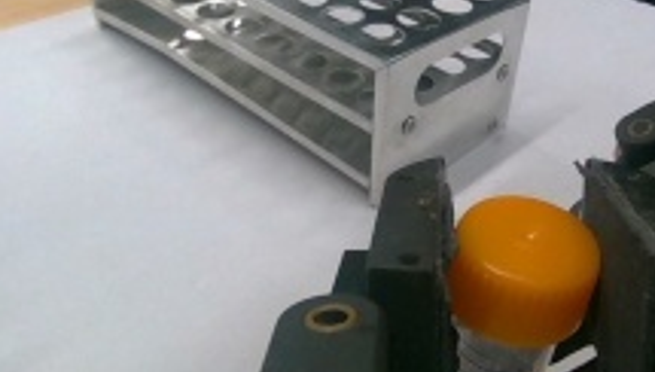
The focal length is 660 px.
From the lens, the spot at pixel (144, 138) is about 349 millimetres away.
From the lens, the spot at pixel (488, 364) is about 93 millimetres away.
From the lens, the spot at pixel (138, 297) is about 268 millimetres away.
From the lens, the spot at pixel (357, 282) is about 87 millimetres away.
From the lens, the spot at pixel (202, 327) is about 255 millimetres away.
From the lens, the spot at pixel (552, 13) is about 461 millimetres away.
